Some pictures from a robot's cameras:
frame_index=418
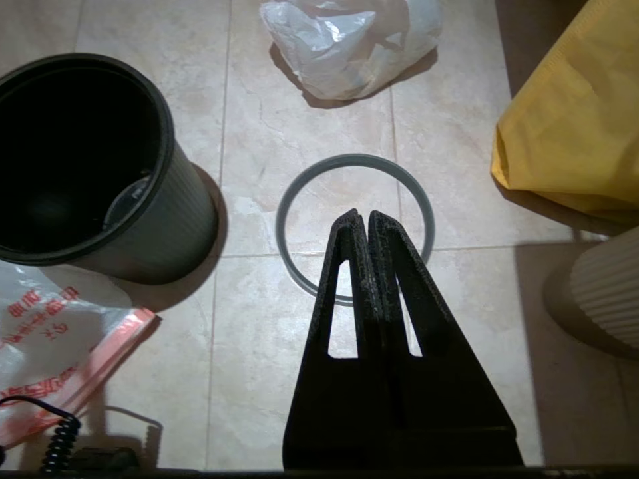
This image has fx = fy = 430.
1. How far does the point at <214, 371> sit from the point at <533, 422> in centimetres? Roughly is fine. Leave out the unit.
48
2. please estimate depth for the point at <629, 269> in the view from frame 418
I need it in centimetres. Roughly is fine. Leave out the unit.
46
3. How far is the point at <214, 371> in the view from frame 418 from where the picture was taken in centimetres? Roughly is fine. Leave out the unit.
66
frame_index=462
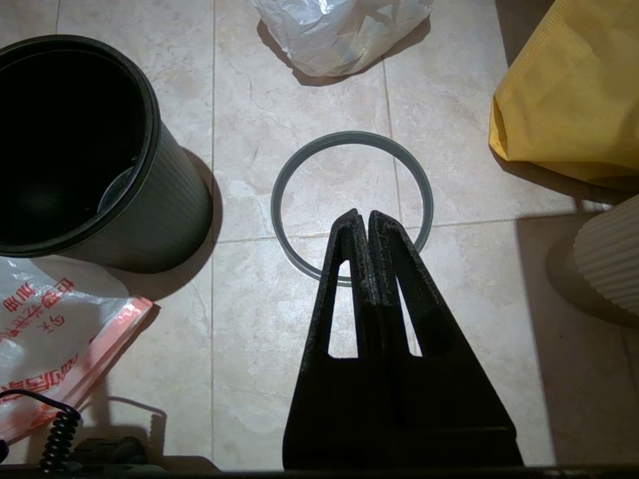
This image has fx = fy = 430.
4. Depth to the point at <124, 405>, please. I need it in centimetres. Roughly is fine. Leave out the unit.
65
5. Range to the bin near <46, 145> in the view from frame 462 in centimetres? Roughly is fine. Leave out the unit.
59
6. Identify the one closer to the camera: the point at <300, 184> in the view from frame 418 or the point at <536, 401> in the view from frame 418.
point at <536, 401> in the view from frame 418
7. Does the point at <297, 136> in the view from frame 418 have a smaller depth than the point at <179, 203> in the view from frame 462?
no
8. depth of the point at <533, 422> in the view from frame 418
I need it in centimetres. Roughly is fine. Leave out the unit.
61
